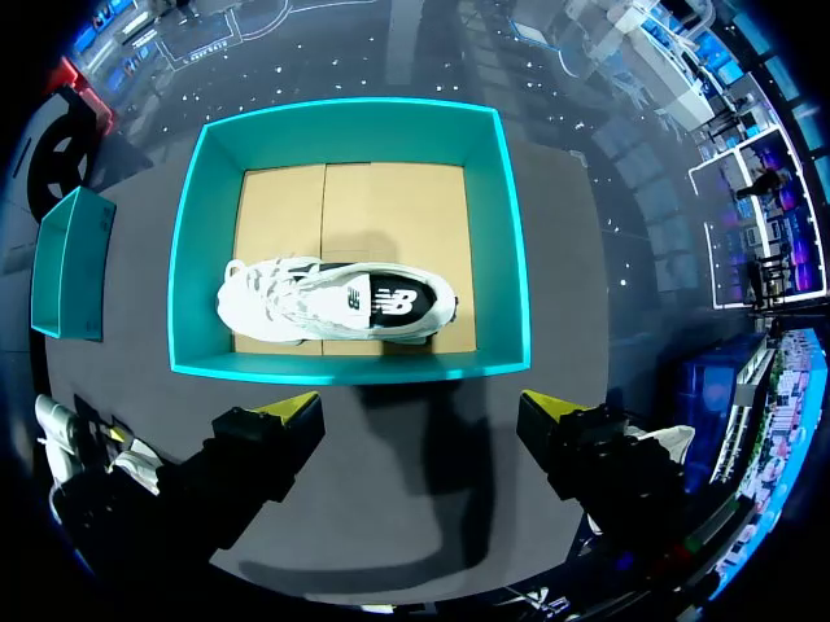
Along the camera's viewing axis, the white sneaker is 267mm out.
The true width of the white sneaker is 76mm.
